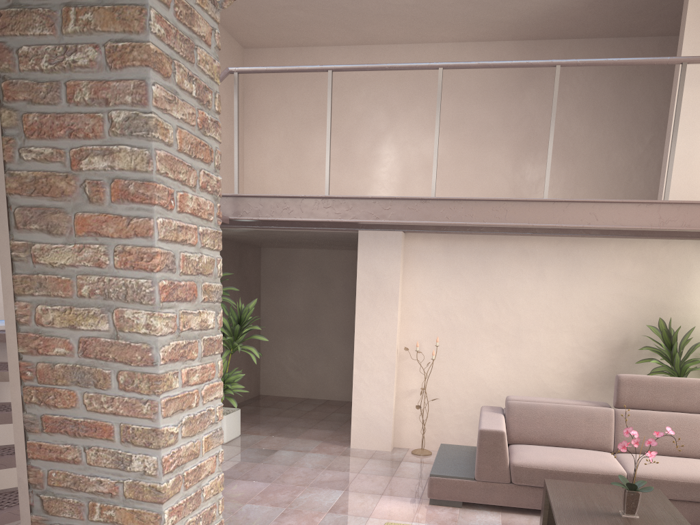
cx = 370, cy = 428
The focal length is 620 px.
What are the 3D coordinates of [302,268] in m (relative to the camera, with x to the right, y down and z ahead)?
(-0.92, -2.16, 8.37)

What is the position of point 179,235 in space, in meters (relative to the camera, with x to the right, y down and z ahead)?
(-0.51, -0.52, 1.66)

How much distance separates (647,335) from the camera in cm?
546

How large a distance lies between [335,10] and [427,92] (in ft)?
4.42

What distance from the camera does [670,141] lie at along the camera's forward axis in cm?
522

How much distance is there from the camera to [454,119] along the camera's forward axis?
7091mm

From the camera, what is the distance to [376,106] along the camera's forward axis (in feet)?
23.7

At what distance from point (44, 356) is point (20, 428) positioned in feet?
0.73

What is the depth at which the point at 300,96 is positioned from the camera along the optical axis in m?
7.37

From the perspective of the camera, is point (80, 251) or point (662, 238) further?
point (662, 238)

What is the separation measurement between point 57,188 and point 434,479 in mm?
3237

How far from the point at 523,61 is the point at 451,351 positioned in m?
2.37

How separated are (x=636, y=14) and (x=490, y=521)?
5.36 metres

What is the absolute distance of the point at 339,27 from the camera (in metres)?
6.68

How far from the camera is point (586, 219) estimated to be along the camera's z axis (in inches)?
186

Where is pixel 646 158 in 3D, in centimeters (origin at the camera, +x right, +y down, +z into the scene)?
(302, -295, 680)

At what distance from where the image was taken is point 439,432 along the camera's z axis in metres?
6.00

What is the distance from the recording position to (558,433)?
469 centimetres

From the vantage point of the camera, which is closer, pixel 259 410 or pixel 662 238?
pixel 662 238

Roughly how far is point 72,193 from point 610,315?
4884 mm

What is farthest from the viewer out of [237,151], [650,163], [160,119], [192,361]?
[650,163]

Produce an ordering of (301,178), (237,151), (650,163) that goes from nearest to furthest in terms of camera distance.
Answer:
(237,151)
(650,163)
(301,178)

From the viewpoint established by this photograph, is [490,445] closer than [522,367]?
Yes
